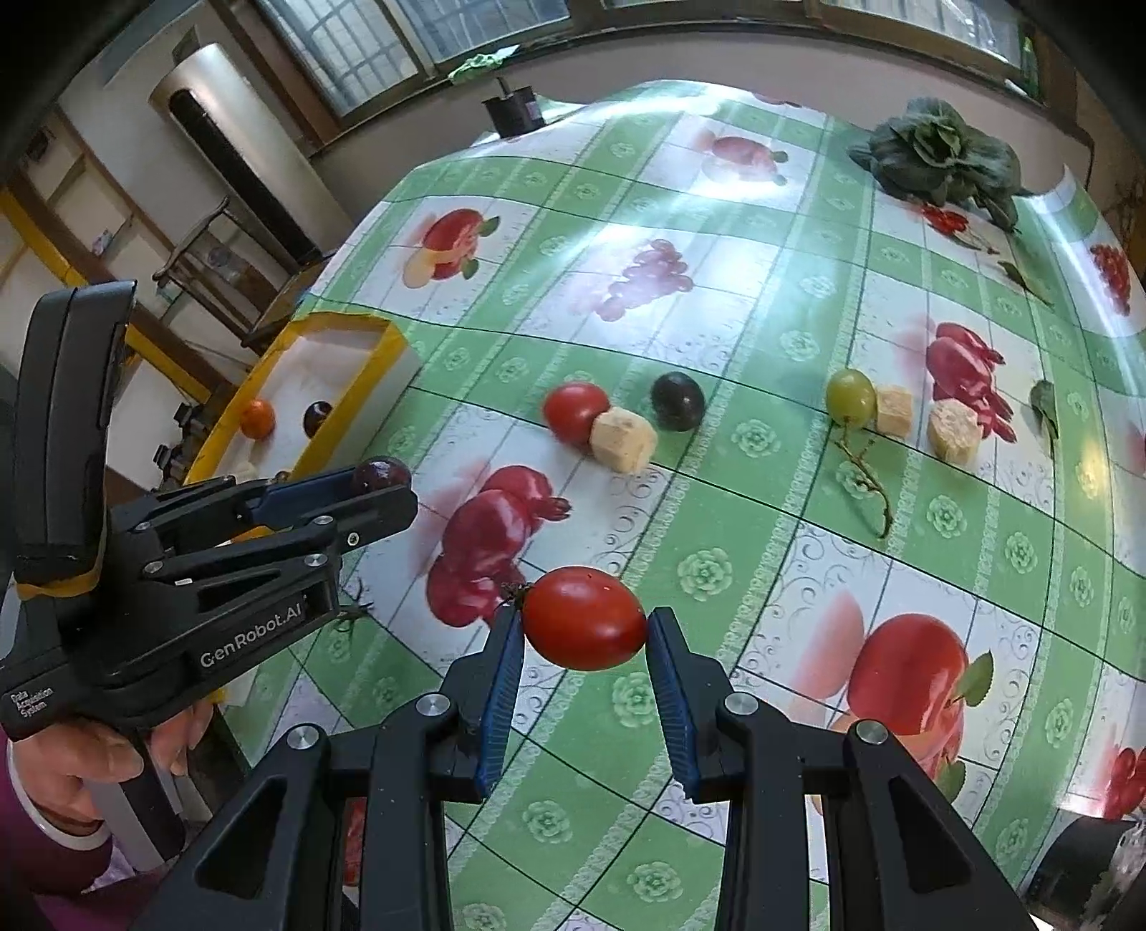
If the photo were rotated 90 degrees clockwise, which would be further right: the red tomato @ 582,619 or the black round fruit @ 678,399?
the black round fruit

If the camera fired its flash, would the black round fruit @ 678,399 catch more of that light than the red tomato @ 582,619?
no

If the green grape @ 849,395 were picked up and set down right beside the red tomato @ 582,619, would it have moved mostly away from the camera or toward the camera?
toward the camera

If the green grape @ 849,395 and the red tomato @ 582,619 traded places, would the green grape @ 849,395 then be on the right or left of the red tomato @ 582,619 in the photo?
left

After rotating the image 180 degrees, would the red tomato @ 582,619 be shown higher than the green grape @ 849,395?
yes

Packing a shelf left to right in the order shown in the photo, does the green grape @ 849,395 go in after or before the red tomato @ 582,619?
after

